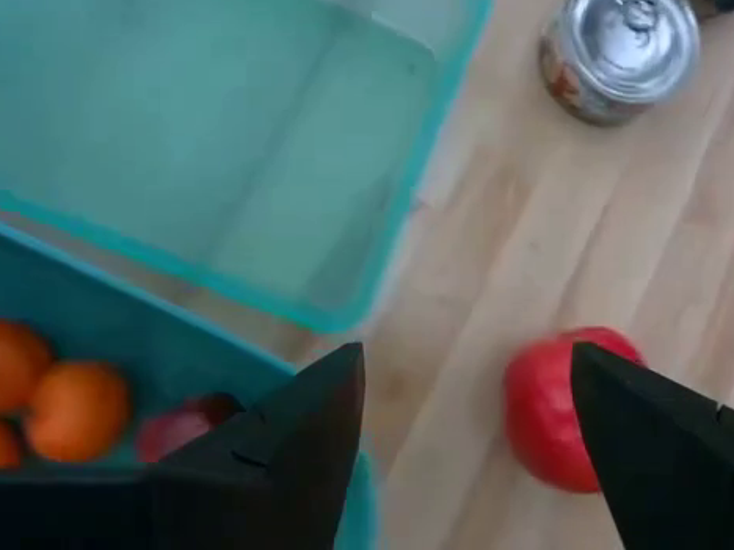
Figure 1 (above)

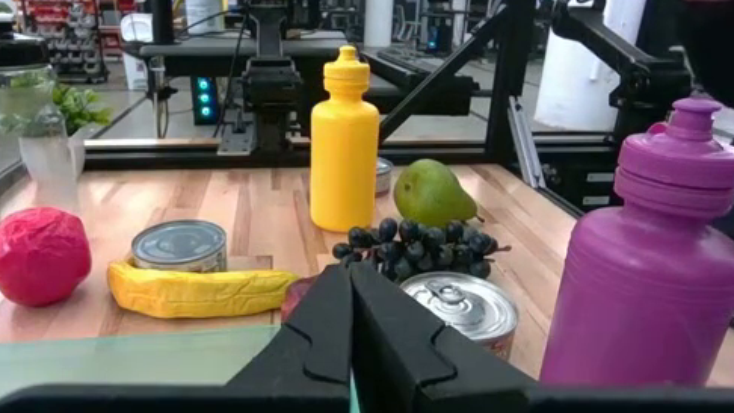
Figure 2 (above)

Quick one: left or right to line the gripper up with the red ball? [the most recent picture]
left
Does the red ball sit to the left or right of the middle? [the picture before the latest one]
right
